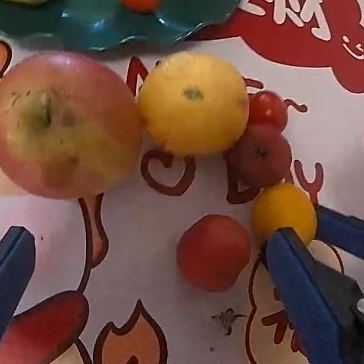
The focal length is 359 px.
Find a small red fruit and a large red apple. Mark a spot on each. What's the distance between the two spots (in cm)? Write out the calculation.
Small red fruit: at (212, 254), depth ≈ 14.2 cm
Large red apple: at (64, 126), depth ≈ 12.8 cm
Offset in the image plane ≈ 7.8 cm
Depth offset = 14.2 − 12.8 = 1.4 cm
Total distance = √(offset in the image plane² + depth offset²) = √(7.8² + 1.4²) = 7.9 cm
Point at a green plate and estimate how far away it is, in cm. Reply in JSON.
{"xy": [206, 17], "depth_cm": 22.1}
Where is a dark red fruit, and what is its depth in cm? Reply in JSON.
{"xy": [258, 154], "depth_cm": 17.2}
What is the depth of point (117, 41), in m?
0.191
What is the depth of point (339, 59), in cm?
26.6
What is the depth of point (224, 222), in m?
0.150
